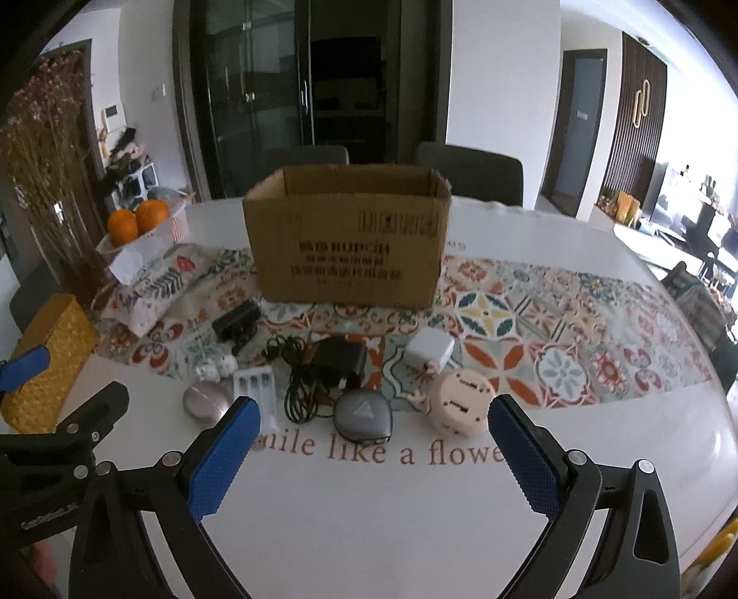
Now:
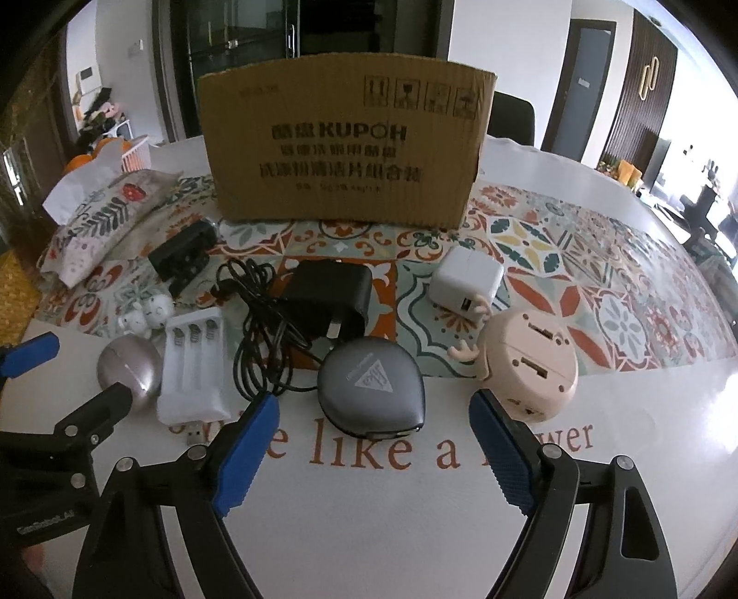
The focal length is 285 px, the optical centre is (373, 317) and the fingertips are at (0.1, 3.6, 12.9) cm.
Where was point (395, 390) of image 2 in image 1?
[374, 418]
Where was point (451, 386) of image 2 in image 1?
[412, 417]
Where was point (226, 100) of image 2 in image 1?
[266, 221]
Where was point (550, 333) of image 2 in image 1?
[475, 385]
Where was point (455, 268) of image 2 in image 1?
[418, 344]
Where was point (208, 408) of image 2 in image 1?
[267, 427]
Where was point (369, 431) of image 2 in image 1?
[360, 438]
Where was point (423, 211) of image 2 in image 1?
[404, 298]
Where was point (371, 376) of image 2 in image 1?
[362, 409]
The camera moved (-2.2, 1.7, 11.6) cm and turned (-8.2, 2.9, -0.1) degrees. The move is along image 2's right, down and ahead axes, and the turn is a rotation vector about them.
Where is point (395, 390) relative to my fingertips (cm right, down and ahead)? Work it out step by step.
In image 1: (374, 418)
Lens distortion: small
Without the rotation = (374, 418) rotated by (8.2, -2.9, 0.1) degrees = (360, 374)
Parallax in x = 360 - 395 = -35 px
Pixels from centre = 360 - 373 = -13 px
Depth = (focal length * move right - pixels from centre * move ahead) / parallax = (285 * (-2.2) - (-13) * 11.6) / (-35) = (-627 - (-150.8)) / (-35) = -476.2 / (-35) = 13.6 cm
Right of the camera = (x - centre x) * depth / focal length = (395 - 373) * 13.6 / 285 = 1.0 cm
Down from the camera = (y - centre y) * depth / focal length = (390 - 317) * 13.6 / 285 = 3.5 cm
Offset = (right, down, depth) - fingertips = (1.0, 3.5, 13.6) - (0.1, 3.6, 12.9) = (0.9, -0.1, 0.7) cm
Between the fingers? maybe
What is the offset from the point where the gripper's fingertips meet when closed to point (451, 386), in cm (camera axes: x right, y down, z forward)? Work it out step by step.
In image 1: (412, 417)
Lens distortion: small
Without the rotation = (412, 417) rotated by (8.2, -2.9, 0.1) degrees = (396, 373)
Parallax in x = 396 - 451 = -55 px
Pixels from centre = 396 - 373 = 23 px
Depth = (focal length * move right - pixels from centre * move ahead) / parallax = (285 * (-2.2) - 23 * 11.6) / (-55) = (-627 - 266.8) / (-55) = -893.8 / (-55) = 16.3 cm
Right of the camera ~ 4.7 cm
Down from the camera ~ 4.1 cm
Offset = (right, down, depth) - fingertips = (4.7, 4.1, 16.3) - (0.1, 3.6, 12.9) = (4.6, 0.5, 3.4) cm
Between the fingers? no
